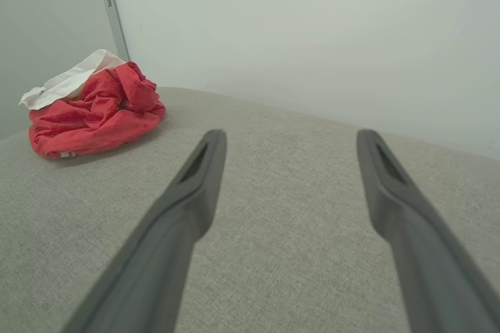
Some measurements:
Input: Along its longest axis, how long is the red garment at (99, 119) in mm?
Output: 167 mm.
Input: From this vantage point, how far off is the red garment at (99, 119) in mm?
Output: 422 mm.
